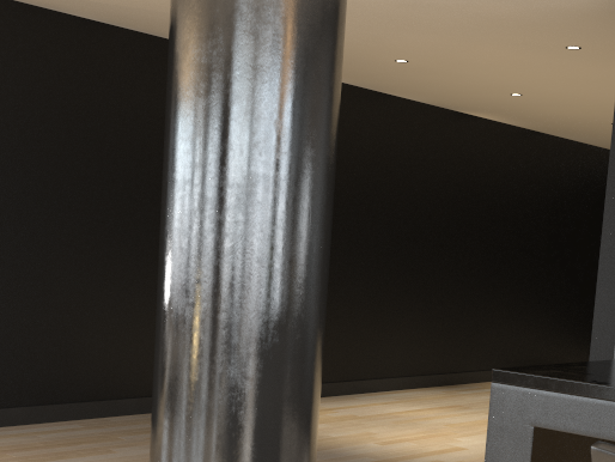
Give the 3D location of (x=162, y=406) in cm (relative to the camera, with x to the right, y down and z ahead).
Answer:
(-48, 57, 343)

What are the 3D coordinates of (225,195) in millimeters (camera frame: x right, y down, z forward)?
(-248, -103, 3266)

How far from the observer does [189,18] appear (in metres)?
3.39

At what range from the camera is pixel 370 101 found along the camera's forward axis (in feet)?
31.6

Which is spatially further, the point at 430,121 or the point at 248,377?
the point at 430,121

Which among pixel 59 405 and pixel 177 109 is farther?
pixel 59 405

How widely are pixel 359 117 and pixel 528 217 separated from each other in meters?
3.05

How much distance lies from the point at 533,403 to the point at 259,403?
43.4 inches

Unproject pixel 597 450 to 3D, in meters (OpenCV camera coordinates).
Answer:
(0.61, 0.46, 2.16)

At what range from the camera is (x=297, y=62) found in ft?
10.9

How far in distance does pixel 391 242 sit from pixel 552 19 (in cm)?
384

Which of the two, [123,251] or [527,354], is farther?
[527,354]

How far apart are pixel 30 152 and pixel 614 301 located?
3.85 meters

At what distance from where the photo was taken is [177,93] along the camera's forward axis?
3.43 metres

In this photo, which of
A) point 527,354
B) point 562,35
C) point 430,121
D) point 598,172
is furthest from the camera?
point 598,172

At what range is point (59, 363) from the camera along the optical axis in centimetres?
729

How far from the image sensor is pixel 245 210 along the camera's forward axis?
3.26 meters

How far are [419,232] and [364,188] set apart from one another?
3.08 ft

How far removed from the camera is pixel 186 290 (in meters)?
3.33

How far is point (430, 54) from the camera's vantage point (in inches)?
306

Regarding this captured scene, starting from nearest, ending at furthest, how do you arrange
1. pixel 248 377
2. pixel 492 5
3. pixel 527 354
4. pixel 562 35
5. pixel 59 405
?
pixel 248 377 < pixel 492 5 < pixel 562 35 < pixel 59 405 < pixel 527 354

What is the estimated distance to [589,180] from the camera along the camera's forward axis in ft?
41.6

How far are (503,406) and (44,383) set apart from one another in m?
5.29
